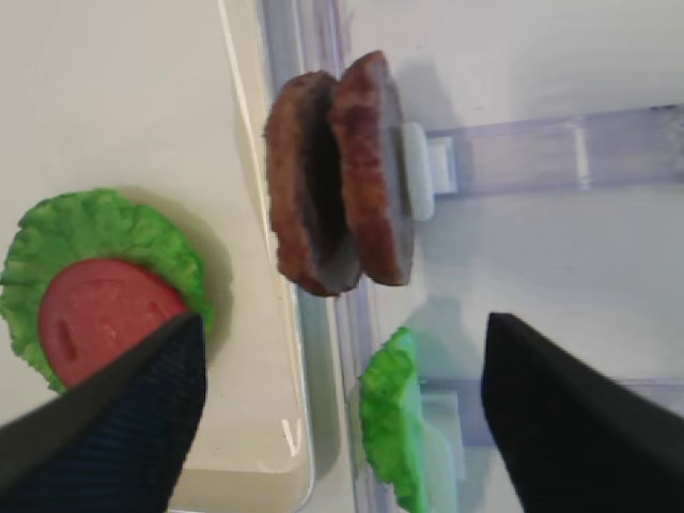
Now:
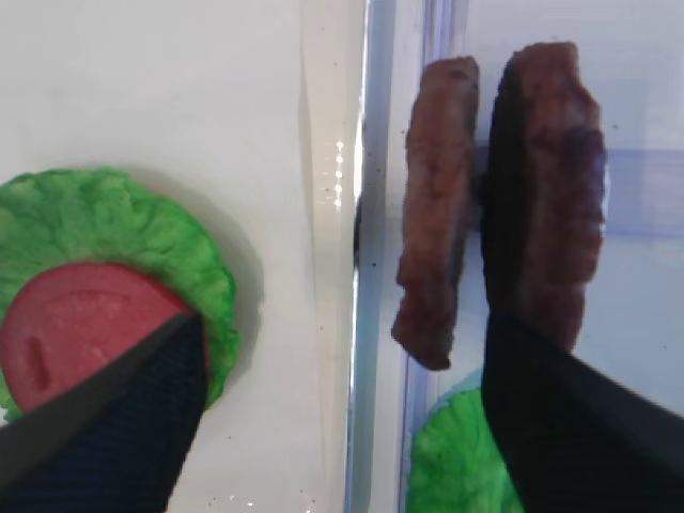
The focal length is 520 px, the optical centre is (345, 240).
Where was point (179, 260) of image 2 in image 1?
[159, 251]
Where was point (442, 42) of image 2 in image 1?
[333, 61]
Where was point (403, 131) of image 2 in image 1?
hidden
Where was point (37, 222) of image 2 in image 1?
[58, 235]
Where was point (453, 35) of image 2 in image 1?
[342, 55]
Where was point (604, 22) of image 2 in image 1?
[456, 24]
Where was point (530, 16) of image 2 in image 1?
[399, 28]
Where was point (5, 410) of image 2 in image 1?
[48, 382]
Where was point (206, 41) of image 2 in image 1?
[165, 84]
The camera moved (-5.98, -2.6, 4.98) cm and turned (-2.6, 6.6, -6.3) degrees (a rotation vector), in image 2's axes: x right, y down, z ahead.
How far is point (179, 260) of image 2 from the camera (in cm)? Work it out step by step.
In image 1: (159, 251)
Lens distortion: small
Without the rotation = (159, 251) rotated by (2.6, -6.6, 6.3) degrees = (89, 202)
Parallax in x = 89 - 179 = -90 px
Pixels from centre = 89 - 345 = -256 px
Depth = (focal length * move right - pixels from centre * move ahead) / parallax = (520 * (-5.98) - (-256) * 4.98) / (-90) = (-3109.6 - (-1274.88)) / (-90) = -1834.72 / (-90) = 20.4 cm
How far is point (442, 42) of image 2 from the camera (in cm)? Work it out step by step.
In image 1: (333, 61)
Lens distortion: small
Without the rotation = (333, 61) rotated by (2.6, -6.6, 6.3) degrees = (294, 29)
Parallax in x = 294 - 442 = -148 px
Pixels from centre = 294 - 345 = -51 px
Depth = (focal length * move right - pixels from centre * move ahead) / parallax = (520 * (-5.98) - (-51) * 4.98) / (-148) = (-3109.6 - (-253.98)) / (-148) = -2855.62 / (-148) = 19.3 cm
